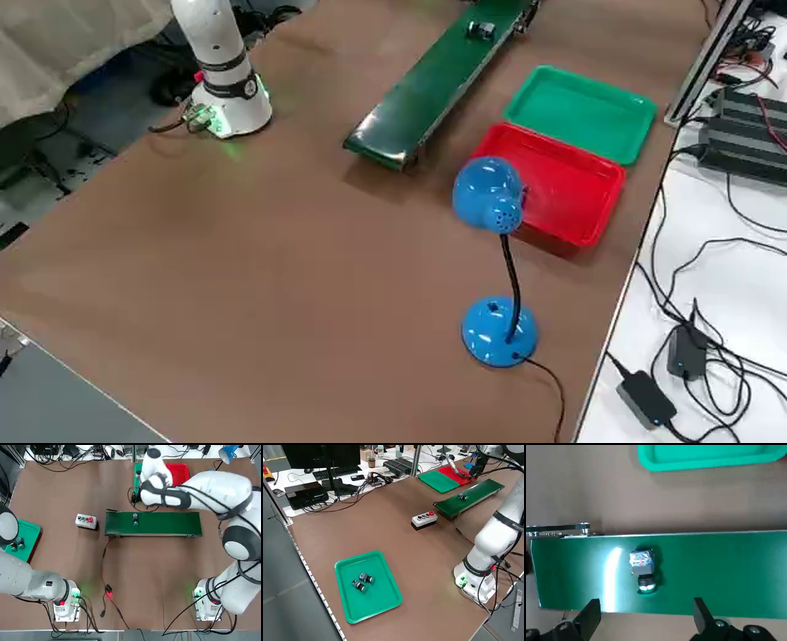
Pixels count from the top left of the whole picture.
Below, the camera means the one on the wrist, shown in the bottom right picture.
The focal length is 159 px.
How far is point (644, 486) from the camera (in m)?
0.34
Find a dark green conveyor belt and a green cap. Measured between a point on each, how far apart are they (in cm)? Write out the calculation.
Dark green conveyor belt: at (722, 572), depth ≈ 26.7 cm
Green cap: at (647, 591), depth ≈ 27.8 cm
Gap in the image plane ≈ 13.2 cm
Depth gap = 27.8 - 26.7 = 1.1 cm
Total distance = sqrt(gap in the image plane^2 + depth gap^2) = sqrt(13.2^2 + 1.1^2) = 13.2 cm
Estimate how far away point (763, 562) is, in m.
0.25
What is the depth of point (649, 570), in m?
0.26
